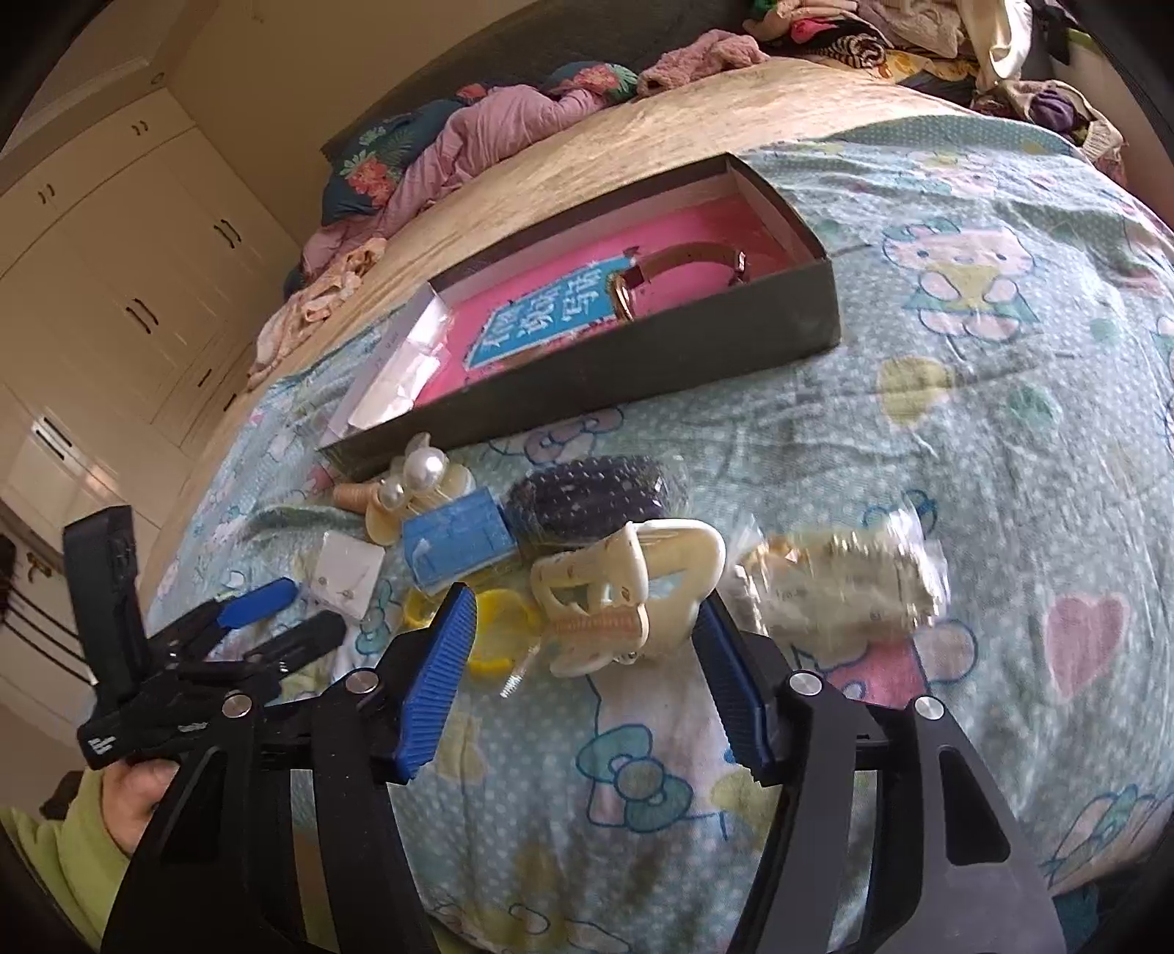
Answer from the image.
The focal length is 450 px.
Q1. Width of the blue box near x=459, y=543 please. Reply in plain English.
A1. Probably around 4.2 cm.

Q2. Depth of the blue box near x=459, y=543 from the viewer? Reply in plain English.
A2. It's roughly 16.5 cm from the lens.

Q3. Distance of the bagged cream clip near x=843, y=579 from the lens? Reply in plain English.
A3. 10.6 cm, roughly.

